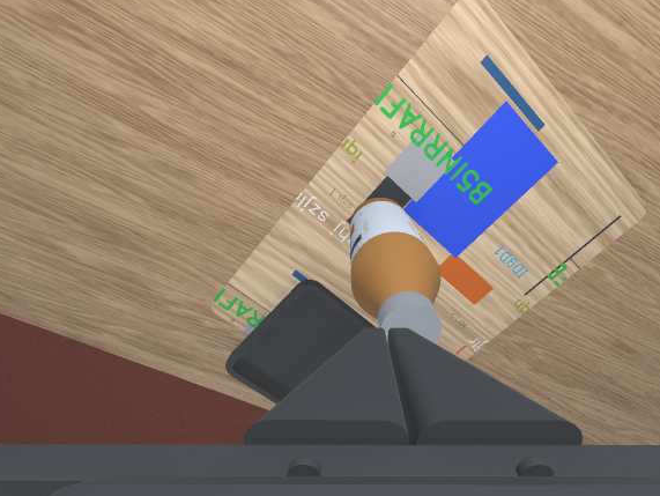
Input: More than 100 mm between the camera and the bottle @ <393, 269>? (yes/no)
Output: Yes.
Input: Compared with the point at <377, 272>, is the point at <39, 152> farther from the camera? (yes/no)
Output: Yes.
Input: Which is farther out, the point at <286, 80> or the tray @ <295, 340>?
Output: The more distant is the tray @ <295, 340>.
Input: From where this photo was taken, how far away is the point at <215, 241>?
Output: 330 mm from the camera.
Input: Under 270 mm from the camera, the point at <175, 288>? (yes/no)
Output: No.
